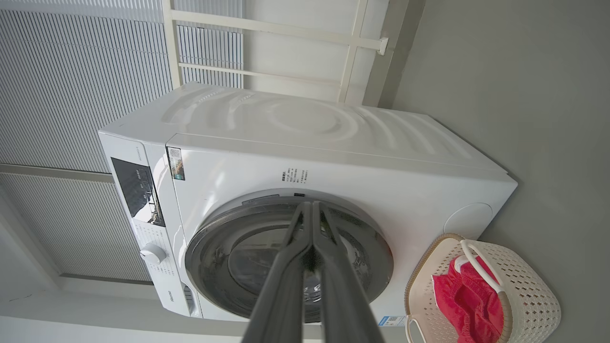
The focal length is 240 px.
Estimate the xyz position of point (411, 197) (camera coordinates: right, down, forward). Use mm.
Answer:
(209, 13, 449)

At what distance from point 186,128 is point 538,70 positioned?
0.70m

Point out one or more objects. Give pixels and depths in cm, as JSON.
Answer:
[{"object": "washing machine", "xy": [333, 157], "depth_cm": 42.5}, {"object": "cream basket", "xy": [528, 290], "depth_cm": 35.8}, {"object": "red clothes", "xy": [464, 300], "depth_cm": 44.5}]

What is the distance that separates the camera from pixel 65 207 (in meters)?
1.68

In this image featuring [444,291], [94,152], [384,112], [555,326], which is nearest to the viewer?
[555,326]

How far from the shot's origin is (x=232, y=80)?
125.5 cm

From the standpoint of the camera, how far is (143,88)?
4.236 feet

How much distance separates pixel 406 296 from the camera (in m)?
0.60

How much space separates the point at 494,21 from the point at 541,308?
2.158ft

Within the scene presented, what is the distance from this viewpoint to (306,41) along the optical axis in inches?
44.68

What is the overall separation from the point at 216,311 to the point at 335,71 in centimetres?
118.1

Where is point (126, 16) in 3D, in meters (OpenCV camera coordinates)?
(-0.872, -0.861, 1.112)

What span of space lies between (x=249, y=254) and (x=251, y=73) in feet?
3.34

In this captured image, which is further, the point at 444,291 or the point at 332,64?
the point at 332,64

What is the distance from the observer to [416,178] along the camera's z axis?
16.79 inches

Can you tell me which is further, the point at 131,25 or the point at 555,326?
the point at 131,25

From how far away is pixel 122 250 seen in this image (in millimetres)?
1911

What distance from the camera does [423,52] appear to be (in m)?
0.88
